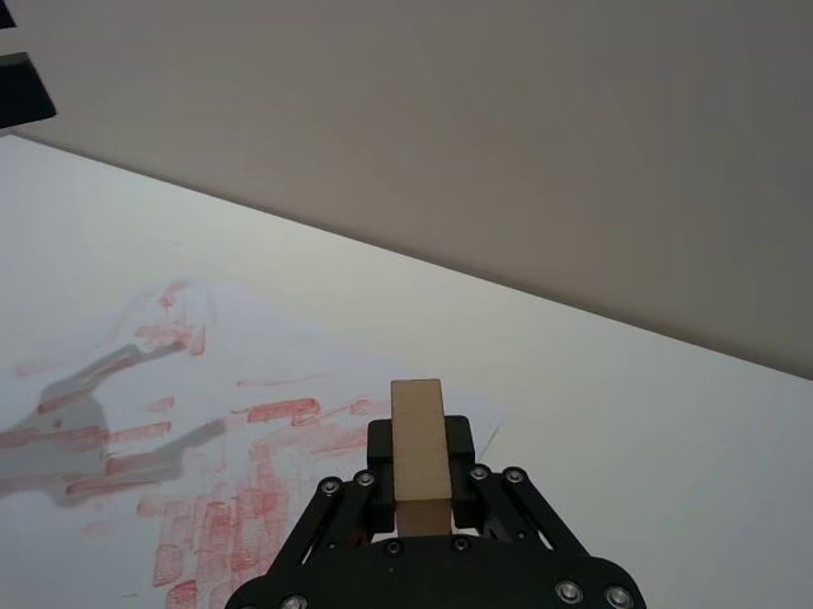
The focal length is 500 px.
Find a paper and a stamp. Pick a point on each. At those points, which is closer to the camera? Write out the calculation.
Paper: at (192, 433), depth ≈ 27.5 cm
Stamp: at (418, 449), depth ≈ 15.1 cm
Depths: 15.1 < 27.5
Closer to the camera: stamp
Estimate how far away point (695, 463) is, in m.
0.27
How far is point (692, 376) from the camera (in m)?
0.32
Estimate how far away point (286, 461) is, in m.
0.26
